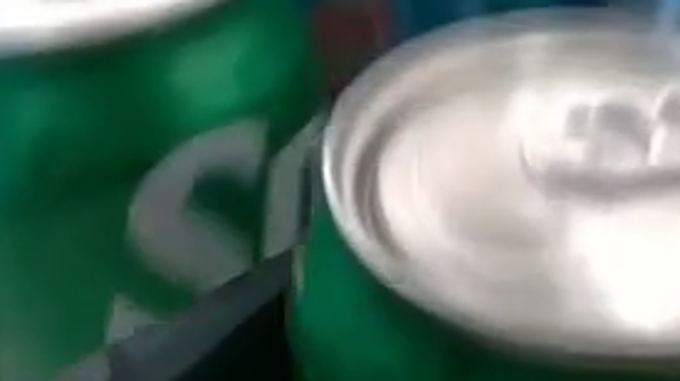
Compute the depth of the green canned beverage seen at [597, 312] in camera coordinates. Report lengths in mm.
62 millimeters.
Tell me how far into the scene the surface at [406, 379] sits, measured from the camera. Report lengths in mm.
71 millimeters.
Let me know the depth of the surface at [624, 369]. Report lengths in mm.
61 millimeters.
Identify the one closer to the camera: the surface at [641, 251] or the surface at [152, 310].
The surface at [641, 251].
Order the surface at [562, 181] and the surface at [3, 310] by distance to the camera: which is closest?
The surface at [562, 181].
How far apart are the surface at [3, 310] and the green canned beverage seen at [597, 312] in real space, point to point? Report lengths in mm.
92 millimeters.
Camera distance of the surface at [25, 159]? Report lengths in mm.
112 millimeters.
